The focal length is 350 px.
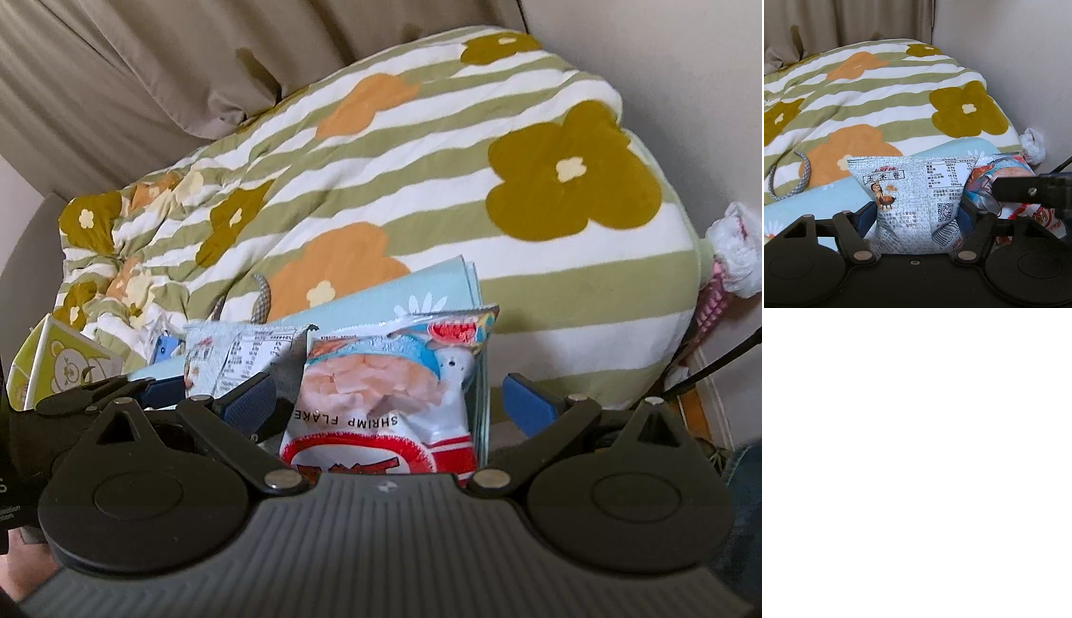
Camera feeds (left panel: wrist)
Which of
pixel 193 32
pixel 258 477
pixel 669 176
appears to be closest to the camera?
pixel 258 477

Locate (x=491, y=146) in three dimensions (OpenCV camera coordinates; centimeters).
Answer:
(17.3, -24.0, 51.9)

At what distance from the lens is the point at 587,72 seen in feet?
2.221

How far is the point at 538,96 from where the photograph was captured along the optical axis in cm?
53.0

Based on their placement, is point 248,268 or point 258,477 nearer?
point 258,477

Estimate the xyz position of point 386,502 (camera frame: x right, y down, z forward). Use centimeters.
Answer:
(0.0, 3.5, 5.2)

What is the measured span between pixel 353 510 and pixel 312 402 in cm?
8.8

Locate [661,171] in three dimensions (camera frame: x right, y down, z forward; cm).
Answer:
(40.5, -18.1, 37.9)

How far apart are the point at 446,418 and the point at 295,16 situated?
121.9cm

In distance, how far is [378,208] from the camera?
1.871 ft

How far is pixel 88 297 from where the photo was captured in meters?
0.861

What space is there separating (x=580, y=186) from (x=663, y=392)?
602 mm

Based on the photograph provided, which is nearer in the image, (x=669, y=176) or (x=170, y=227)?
(x=669, y=176)

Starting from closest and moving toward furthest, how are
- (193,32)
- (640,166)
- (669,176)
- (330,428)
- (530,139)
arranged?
(330,428)
(640,166)
(530,139)
(669,176)
(193,32)

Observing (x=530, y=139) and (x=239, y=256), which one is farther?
(x=239, y=256)

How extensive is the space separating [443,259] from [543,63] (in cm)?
52.3

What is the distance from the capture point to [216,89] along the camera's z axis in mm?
980

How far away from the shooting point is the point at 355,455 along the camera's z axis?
120mm

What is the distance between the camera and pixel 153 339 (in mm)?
606

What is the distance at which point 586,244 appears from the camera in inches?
14.98

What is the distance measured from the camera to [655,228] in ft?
1.113

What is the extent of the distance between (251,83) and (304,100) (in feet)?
1.039

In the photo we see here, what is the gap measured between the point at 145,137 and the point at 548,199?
1466 mm
